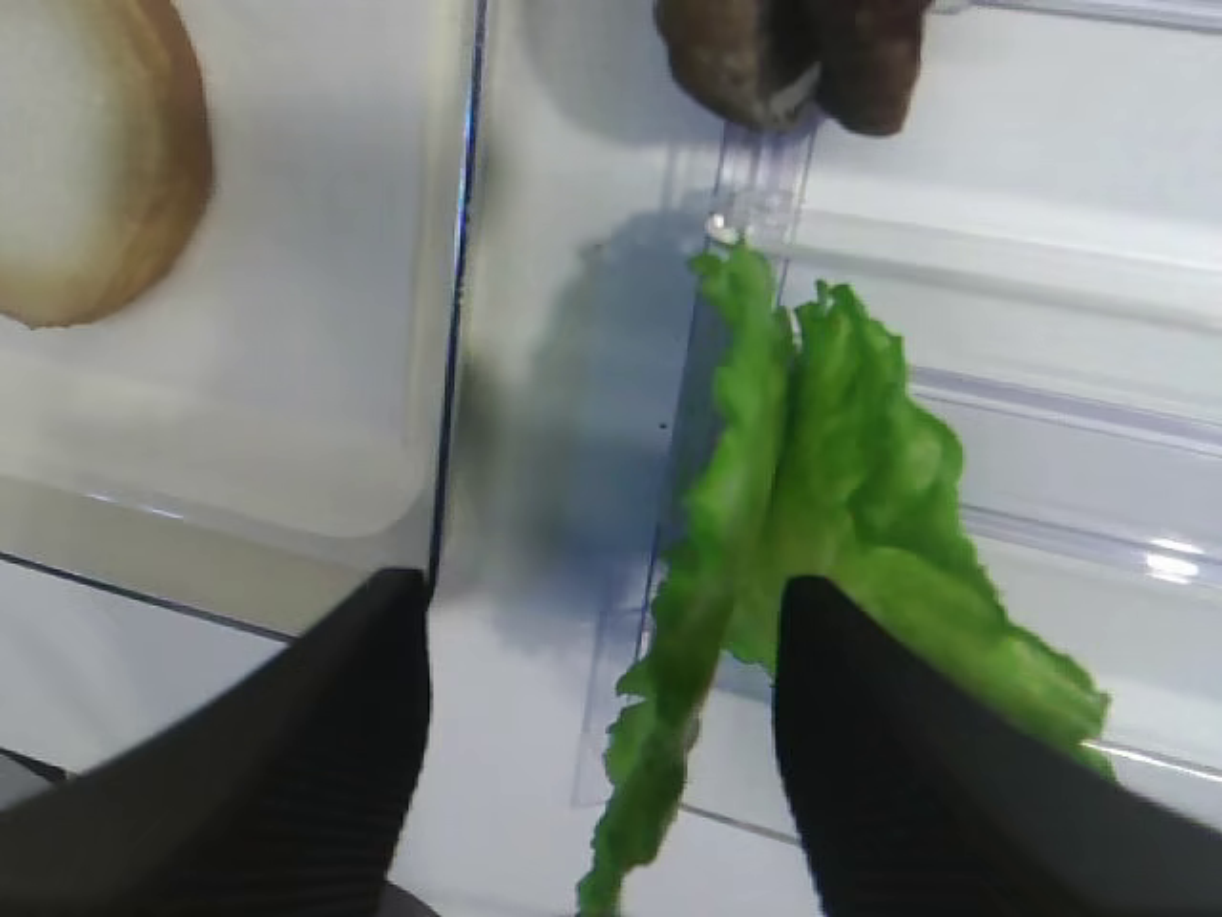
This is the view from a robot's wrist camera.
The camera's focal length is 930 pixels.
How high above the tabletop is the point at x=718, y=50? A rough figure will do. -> 3 inches
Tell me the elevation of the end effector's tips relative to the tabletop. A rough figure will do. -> 4 inches
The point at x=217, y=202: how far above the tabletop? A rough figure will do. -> 0 inches
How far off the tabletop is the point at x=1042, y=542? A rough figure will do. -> 0 inches
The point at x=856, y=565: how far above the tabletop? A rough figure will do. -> 3 inches
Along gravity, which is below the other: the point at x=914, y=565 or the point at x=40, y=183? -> the point at x=40, y=183
